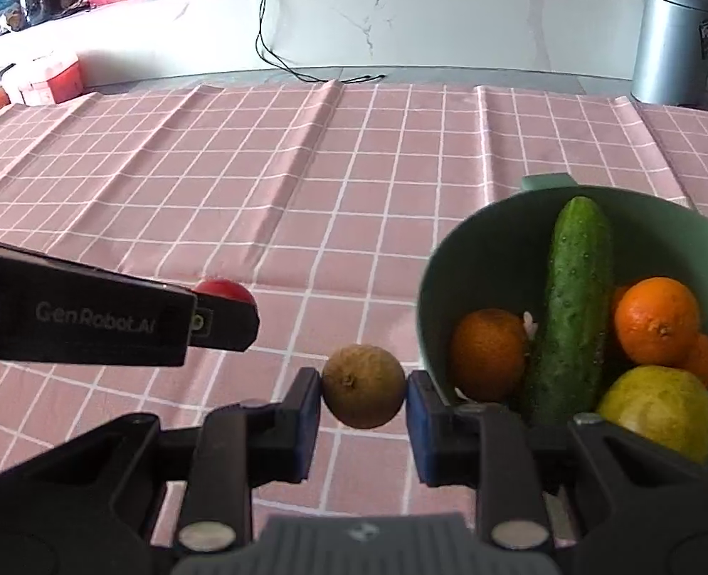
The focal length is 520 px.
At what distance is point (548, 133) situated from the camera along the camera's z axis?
1.578 ft

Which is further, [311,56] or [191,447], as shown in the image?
[311,56]

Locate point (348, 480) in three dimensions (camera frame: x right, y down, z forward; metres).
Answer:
(-0.003, 0.094, 0.249)

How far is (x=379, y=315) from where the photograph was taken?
32.5cm

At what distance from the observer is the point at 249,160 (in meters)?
0.477

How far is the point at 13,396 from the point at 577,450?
1.102ft

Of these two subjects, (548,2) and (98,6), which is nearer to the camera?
(548,2)

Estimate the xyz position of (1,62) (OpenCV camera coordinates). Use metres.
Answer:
(-1.519, -0.930, 1.764)

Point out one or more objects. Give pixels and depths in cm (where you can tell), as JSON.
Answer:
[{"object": "white counter", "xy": [445, 19], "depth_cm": 153.0}, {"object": "cucumber", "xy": [576, 304], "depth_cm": 23.9}, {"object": "pink checked cloth", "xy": [231, 176], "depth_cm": 46.0}, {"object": "metal bin", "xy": [676, 40], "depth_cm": 121.4}, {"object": "tomato", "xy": [225, 289]}, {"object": "yellow-green fruit", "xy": [662, 410], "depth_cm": 19.0}]

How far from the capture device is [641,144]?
1.505 feet

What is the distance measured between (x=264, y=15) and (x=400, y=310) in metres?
1.588

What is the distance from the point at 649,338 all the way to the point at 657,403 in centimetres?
3.6

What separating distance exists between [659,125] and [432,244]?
33.2cm

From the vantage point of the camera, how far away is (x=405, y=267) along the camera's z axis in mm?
354

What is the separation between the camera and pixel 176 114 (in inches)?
22.39

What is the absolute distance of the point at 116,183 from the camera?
46.5 cm

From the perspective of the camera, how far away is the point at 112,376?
30.2 cm
